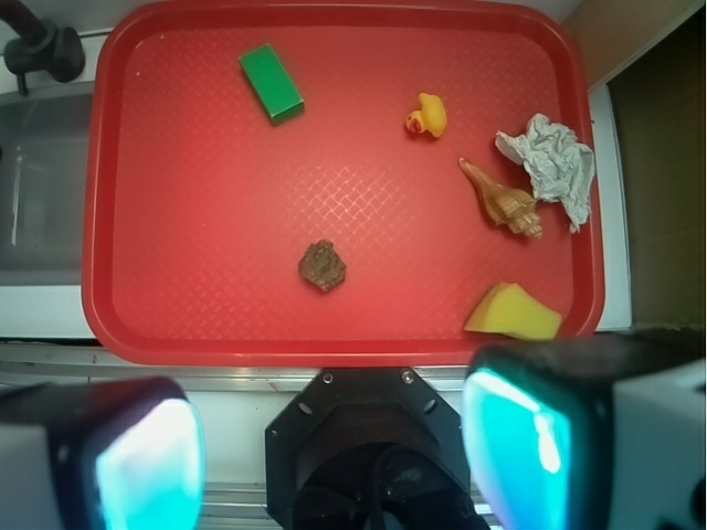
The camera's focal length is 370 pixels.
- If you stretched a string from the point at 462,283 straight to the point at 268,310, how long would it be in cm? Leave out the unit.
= 15.8
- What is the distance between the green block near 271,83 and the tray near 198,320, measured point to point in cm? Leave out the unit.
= 20.2
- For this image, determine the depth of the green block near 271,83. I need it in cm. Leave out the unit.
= 29.4
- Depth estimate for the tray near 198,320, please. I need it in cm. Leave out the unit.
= 28.9
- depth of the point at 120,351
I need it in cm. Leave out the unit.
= 27.2
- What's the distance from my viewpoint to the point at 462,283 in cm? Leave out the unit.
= 29.6
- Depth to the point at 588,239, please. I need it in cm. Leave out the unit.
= 28.7
